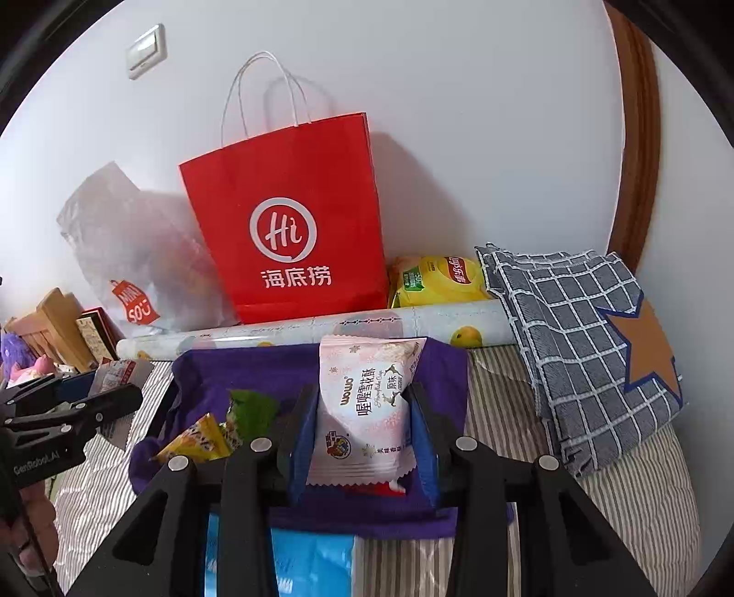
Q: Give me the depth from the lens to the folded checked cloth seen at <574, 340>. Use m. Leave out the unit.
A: 0.269
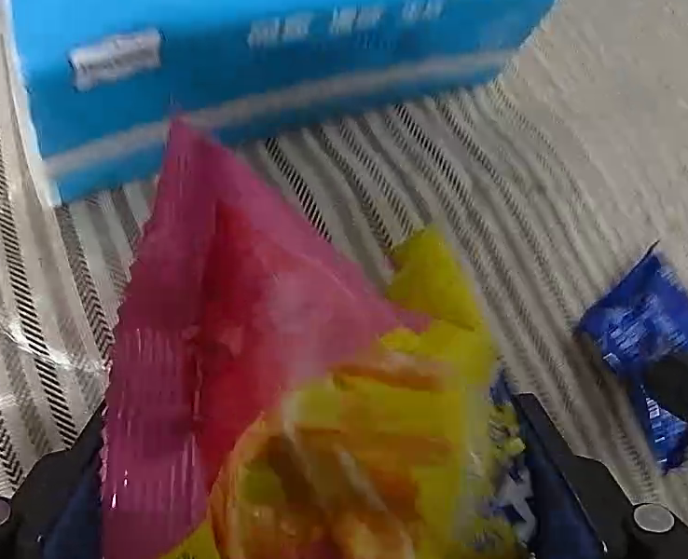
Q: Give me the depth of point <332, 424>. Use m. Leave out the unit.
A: 0.082
